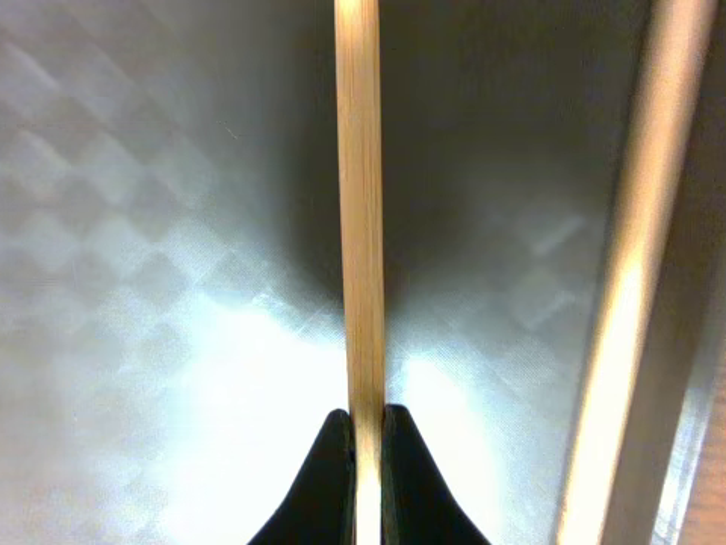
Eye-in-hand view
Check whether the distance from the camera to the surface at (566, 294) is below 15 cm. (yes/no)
Yes.
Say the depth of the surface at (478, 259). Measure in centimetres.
11.5
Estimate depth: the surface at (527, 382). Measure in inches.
4.8
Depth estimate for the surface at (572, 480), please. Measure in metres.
0.130
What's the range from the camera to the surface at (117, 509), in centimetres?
14.1
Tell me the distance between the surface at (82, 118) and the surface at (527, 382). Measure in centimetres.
12.3
